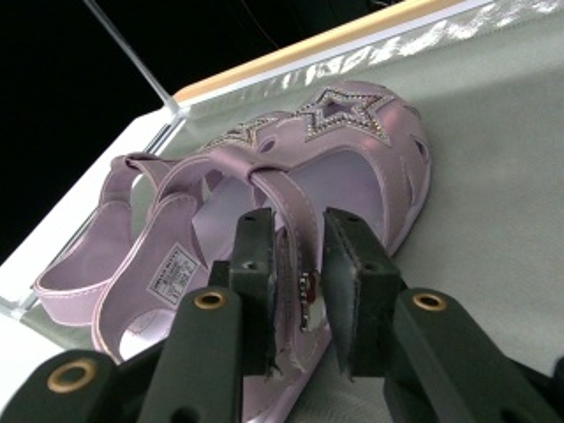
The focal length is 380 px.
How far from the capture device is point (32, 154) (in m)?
0.997

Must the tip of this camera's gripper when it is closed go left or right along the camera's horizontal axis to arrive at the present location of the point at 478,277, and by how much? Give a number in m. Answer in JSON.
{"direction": "right", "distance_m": 0.063}

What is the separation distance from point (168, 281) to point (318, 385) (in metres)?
0.066

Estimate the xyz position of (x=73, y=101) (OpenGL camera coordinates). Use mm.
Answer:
(-597, 315, -1057)

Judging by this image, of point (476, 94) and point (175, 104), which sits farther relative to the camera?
point (175, 104)

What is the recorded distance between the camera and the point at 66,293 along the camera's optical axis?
0.455ft

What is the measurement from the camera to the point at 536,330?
0.369ft

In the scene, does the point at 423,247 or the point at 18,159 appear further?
the point at 18,159

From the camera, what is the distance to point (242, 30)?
160.2 cm

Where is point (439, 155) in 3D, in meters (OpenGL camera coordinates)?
(0.071, 0.025, -0.177)

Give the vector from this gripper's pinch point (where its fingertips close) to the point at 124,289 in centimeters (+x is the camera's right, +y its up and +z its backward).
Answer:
(-5.5, -2.0, -1.3)

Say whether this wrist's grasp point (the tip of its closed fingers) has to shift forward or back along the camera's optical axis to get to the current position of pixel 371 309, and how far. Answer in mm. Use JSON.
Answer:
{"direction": "back", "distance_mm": 39}

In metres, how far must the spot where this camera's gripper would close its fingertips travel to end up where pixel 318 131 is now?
0.055

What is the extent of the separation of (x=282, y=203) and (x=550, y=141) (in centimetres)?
11.7

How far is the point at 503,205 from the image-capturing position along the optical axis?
0.144 metres

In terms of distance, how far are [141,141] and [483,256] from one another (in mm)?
405

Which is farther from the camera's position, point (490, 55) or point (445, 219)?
point (490, 55)

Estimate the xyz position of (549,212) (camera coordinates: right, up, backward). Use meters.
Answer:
(0.089, 0.000, -0.133)

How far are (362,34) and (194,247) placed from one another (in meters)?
0.234

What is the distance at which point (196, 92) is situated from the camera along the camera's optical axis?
49.7 cm

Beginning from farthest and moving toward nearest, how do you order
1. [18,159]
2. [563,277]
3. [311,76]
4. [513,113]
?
1. [18,159]
2. [311,76]
3. [513,113]
4. [563,277]

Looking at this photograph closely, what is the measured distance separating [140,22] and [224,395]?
4.861 ft

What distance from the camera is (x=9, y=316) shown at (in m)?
0.308

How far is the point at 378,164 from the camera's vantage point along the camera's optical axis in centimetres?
13.7

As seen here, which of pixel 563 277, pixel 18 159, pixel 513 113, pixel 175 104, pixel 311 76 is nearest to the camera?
pixel 563 277

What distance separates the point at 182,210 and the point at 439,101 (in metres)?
0.143

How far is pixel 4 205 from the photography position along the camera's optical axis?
0.960 meters
